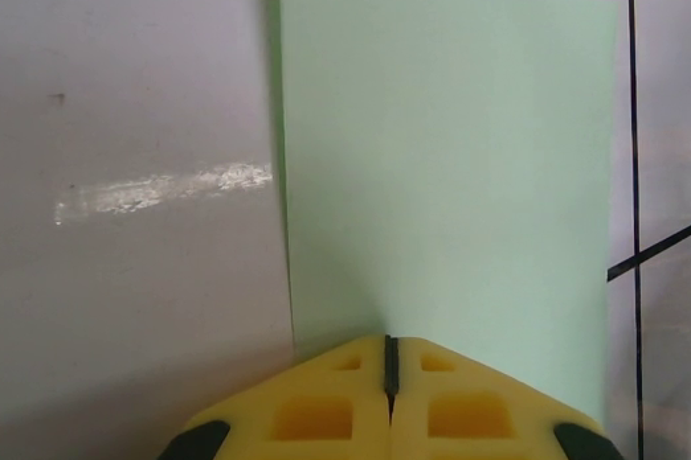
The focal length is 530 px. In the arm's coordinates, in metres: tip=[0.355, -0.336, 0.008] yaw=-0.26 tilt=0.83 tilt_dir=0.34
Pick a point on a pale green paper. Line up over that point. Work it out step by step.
Pale green paper: pixel (448, 94)
Going straight down, the gripper lands at: (375, 357)
Error right in the picture: about 0.019 m
Error up in the picture: about 0.050 m
Picture right, in the arm's axes = (cos(yaw), sin(yaw)) = (cos(-0.26), sin(-0.26)) = (0.966, -0.257)
Picture up, in the arm's axes = (-sin(yaw), cos(yaw)) = (0.257, 0.966)
Move = error right * picture right + error up * picture up = 0.019 * (0.966, -0.257) + 0.050 * (0.257, 0.966) = (0.031, 0.043) m
Target = tip + move = (0.355, -0.336) + (0.031, 0.043) = (0.386, -0.293) m
Length of the move = sqrt(0.031^2 + 0.043^2) = 0.053 m
Lined up before moving (within 0.02 m)? 0.053 >= 0.02, so no
